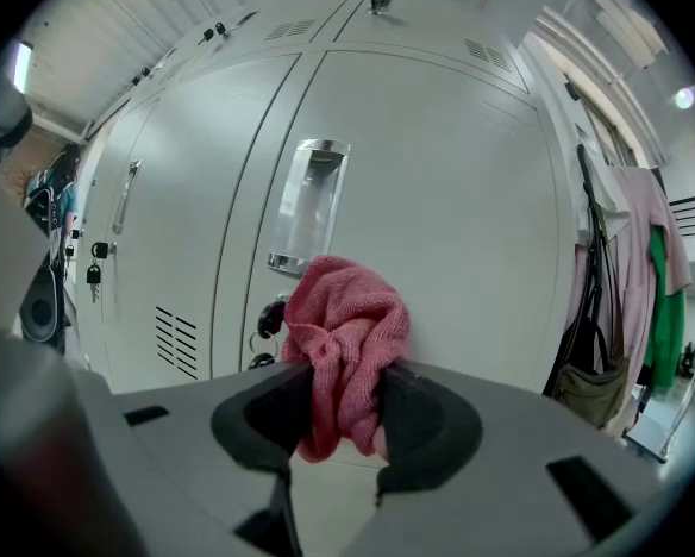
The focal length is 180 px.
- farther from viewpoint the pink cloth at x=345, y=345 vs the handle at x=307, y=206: The handle.
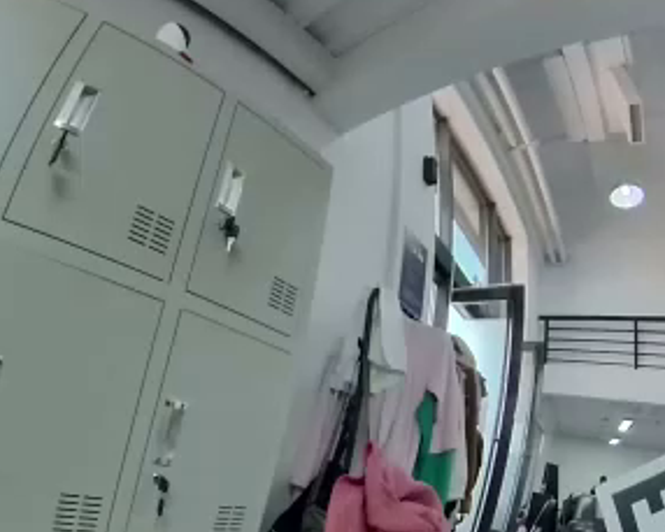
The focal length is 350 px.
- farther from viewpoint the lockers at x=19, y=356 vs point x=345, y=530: The lockers at x=19, y=356.
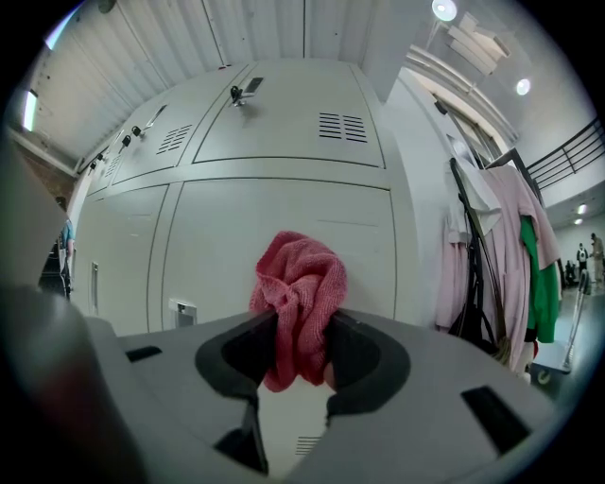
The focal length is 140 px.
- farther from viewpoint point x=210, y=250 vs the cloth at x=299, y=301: Point x=210, y=250.
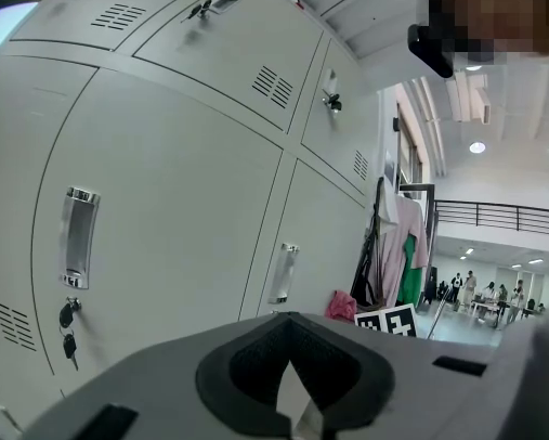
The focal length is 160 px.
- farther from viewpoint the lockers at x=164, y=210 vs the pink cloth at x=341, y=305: The pink cloth.
